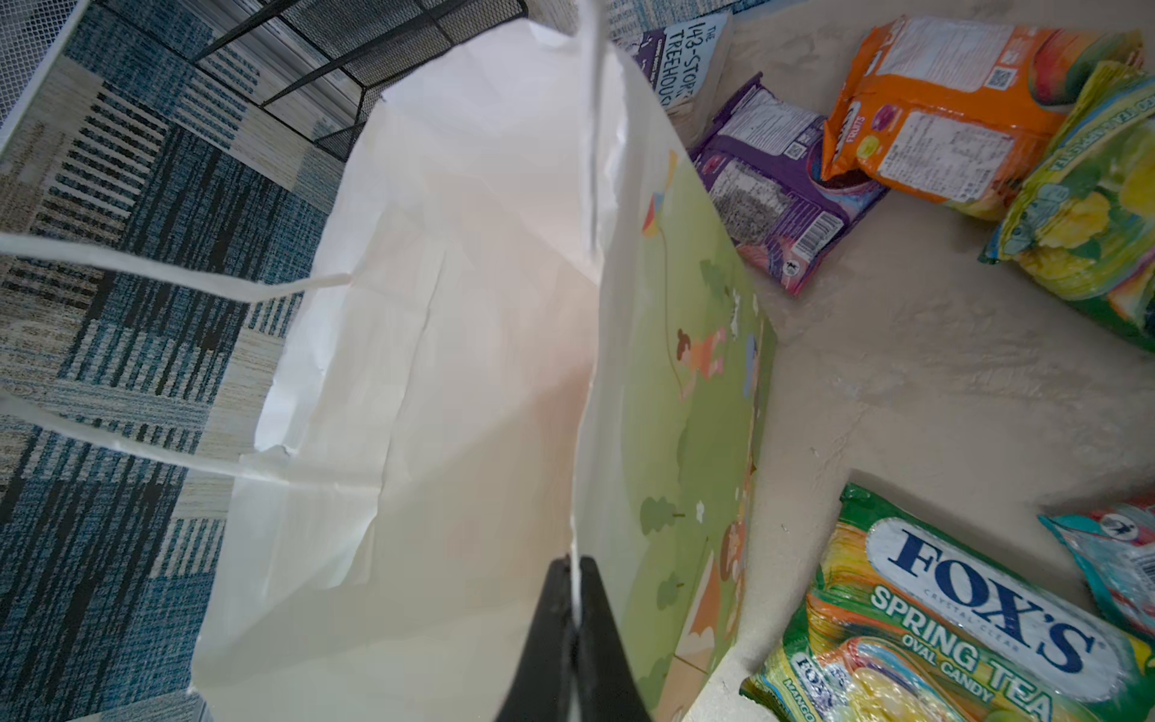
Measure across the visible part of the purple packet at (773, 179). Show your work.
Real size ≈ 14.4 cm
Opposite edges: (711, 125), (841, 237)
Apparent size = sqrt((841 - 711)^2 + (237 - 125)^2) = 172 px
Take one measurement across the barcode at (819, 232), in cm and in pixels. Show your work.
Real size ≈ 3.7 cm
Opposite edges: (799, 255), (835, 216)
Apparent size = sqrt((835 - 799)^2 + (255 - 216)^2) = 53 px
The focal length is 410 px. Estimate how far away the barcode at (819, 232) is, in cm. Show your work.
Depth = focal length * real size / apparent size = 410 * 3.7 / 53 = 28.6 cm
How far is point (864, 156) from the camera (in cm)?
28.0
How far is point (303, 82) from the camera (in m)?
0.529
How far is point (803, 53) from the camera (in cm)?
36.8
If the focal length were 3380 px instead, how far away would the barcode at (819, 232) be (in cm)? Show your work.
Depth = focal length * real size / apparent size = 3380 * 3.7 / 53 = 236.0 cm
